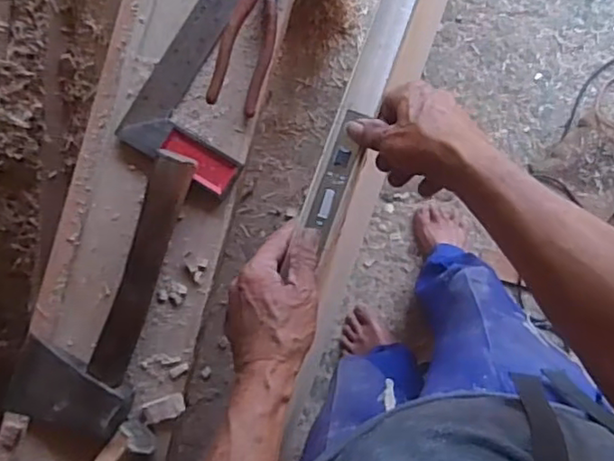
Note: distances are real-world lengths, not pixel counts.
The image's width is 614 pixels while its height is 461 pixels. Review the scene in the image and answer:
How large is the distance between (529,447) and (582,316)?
0.107 meters

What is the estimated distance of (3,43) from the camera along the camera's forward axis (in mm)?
794

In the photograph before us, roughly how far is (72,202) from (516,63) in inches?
37.23

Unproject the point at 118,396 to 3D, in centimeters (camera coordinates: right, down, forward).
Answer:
(-17.0, 15.1, 60.7)

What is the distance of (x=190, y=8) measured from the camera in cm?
60.4

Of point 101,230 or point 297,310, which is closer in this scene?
point 297,310

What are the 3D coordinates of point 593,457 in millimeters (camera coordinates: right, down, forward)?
(200, 156, 415)

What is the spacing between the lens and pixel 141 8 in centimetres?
61.6

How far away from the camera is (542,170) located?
1.238 metres

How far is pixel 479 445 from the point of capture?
40.6 centimetres

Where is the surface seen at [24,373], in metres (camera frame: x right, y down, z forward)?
(-0.270, 0.136, 0.647)

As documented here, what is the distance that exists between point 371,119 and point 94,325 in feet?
1.099

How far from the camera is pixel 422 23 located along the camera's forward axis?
1.246 metres

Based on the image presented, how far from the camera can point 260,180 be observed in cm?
129.2

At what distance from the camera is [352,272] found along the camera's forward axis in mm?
1298

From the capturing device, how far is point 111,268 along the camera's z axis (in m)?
0.624

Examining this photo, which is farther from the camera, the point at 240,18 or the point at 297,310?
the point at 240,18

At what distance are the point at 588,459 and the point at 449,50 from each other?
3.321 feet

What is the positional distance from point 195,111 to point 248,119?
52mm

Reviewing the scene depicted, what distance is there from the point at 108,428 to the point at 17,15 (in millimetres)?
514
